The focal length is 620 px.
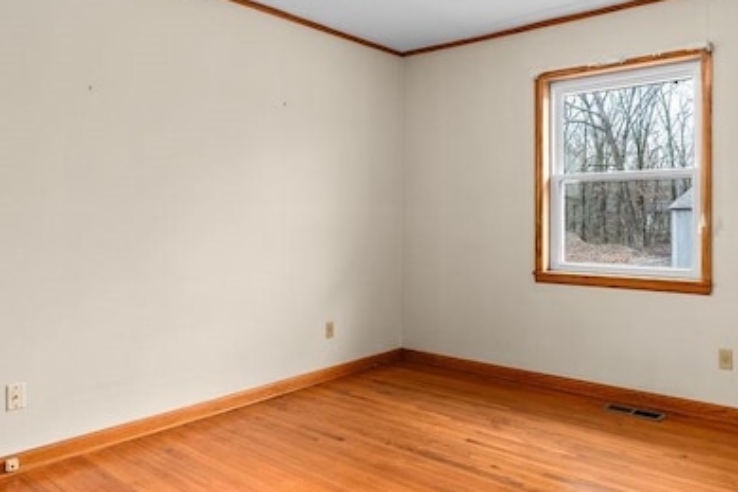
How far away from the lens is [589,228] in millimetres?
4031

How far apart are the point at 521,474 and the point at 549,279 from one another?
164 cm

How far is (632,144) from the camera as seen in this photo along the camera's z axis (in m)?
3.78

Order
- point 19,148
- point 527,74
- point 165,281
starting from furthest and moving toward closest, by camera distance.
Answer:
point 527,74 → point 165,281 → point 19,148

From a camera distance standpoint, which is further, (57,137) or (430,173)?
(430,173)

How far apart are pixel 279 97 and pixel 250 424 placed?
2038mm

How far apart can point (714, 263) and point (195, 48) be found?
3.22 m

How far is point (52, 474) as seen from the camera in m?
3.00

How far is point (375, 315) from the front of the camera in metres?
4.86

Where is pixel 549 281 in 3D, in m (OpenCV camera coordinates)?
(1.24, 0.24, 4.11)

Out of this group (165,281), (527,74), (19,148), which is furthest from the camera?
(527,74)

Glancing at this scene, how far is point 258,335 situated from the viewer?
4040mm

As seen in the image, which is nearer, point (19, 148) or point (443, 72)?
point (19, 148)

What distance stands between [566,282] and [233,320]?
7.05 feet

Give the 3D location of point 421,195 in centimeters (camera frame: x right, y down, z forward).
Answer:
(43, -40, 490)

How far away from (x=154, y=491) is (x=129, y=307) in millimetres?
1012

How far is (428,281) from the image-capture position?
16.0 feet

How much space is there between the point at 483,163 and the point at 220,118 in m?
1.86

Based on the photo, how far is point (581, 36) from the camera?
3882 mm

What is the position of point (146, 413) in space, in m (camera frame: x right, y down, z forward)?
(-1.17, 0.89, 3.50)

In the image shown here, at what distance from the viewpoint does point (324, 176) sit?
4.43 metres

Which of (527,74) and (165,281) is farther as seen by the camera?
(527,74)

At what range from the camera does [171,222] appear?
3572mm
